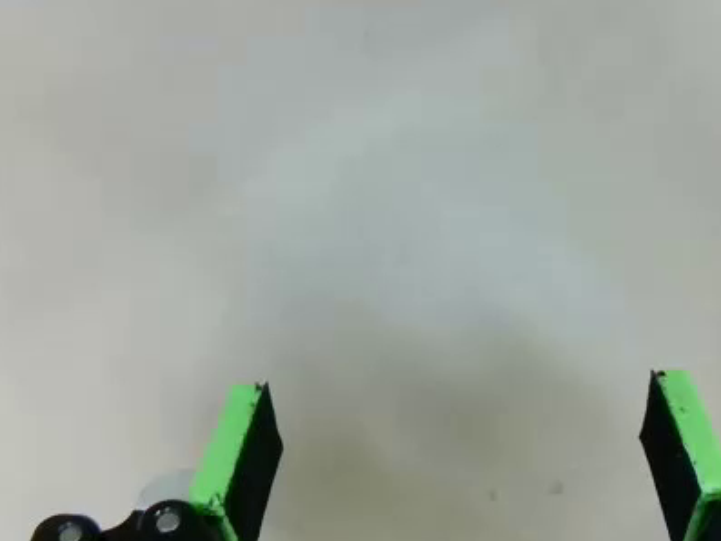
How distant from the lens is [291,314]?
24.4 centimetres

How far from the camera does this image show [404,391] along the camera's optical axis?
244 mm

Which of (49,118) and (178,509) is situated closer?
(178,509)

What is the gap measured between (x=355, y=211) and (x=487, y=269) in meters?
0.05

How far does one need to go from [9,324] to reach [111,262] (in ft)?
0.17

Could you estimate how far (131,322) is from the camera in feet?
0.80

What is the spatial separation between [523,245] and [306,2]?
0.13 m

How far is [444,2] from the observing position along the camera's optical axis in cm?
24.8

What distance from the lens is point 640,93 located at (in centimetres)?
24.9

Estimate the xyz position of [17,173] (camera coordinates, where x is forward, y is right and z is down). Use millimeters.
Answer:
(242, -140, -37)

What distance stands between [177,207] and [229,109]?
42 mm

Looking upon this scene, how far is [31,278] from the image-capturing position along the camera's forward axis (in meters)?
0.24

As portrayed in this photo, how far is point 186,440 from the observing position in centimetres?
24.2

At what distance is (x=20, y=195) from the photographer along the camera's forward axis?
0.794ft

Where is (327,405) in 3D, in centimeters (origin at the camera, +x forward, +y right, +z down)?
(24.3, -1.3, 5.0)

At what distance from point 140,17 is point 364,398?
0.573ft

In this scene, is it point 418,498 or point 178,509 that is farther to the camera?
point 418,498

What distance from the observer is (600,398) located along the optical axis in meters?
0.25

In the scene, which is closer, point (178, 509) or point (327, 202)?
point (178, 509)

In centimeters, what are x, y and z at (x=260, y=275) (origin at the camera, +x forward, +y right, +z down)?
(24.4, -3.7, 0.2)

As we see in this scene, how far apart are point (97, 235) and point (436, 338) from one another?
136 millimetres
